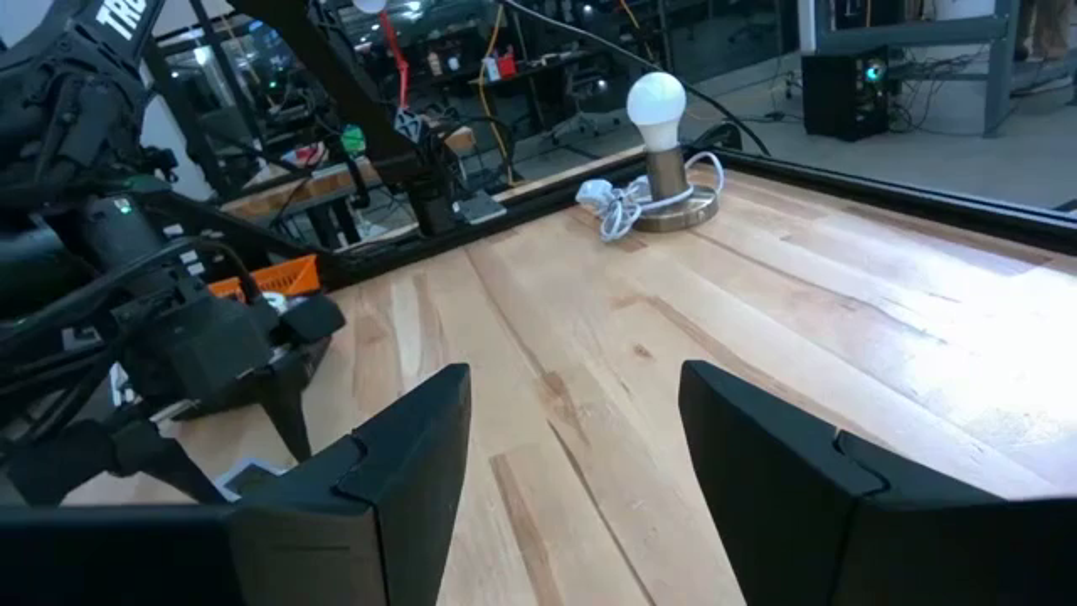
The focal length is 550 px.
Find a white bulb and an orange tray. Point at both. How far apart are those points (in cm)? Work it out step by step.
White bulb: at (657, 95), depth ≈ 57.3 cm
Orange tray: at (300, 276), depth ≈ 59.0 cm
Offset across the image ≈ 42.4 cm
Depth offset = 59.0 - 57.3 = 1.7 cm
Straight-line distance = √(offset across the image² + depth offset²) = √(42.4² + 1.7²) = 42.4 cm
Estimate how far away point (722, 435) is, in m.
0.087
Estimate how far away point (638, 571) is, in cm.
24.4
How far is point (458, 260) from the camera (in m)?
0.671
